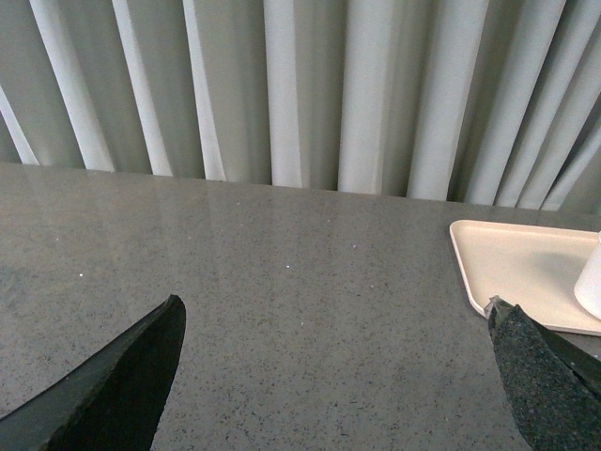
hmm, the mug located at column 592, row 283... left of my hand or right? right
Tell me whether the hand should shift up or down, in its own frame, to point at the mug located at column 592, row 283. down
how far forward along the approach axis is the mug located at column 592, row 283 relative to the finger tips 24.5 centimetres
